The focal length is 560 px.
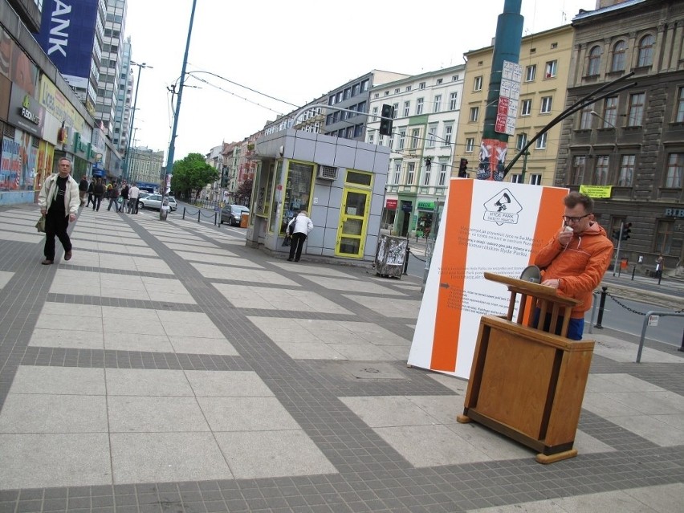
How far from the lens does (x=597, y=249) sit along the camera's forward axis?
4.57 metres

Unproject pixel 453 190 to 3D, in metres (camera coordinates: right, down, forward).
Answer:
(1.32, -0.78, 6.65)

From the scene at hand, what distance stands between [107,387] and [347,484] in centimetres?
218

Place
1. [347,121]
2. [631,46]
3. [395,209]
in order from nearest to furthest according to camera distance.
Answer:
[631,46] < [395,209] < [347,121]

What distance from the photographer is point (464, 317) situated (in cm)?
650

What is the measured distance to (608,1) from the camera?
42719 mm

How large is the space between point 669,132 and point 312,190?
97.4ft

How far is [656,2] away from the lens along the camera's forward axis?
37.2 meters

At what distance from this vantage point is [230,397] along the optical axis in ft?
15.3

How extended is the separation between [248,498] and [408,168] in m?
58.0

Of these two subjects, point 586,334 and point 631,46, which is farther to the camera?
point 631,46

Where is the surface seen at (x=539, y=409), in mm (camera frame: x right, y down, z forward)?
(1538, 1192, 4367)

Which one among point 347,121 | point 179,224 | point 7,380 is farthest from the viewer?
point 347,121

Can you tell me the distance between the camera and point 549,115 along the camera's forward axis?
143ft

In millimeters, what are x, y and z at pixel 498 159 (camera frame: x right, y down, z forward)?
(2305, -1434, 8297)

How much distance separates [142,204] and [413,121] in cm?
2916

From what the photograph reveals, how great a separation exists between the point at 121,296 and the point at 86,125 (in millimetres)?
39175

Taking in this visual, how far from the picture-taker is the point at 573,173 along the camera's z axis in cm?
4209

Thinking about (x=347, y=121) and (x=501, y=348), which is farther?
(x=347, y=121)

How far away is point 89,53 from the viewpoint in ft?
103

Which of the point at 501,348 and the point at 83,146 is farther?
the point at 83,146

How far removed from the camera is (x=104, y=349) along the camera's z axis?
5.46m

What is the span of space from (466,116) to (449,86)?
4966 millimetres
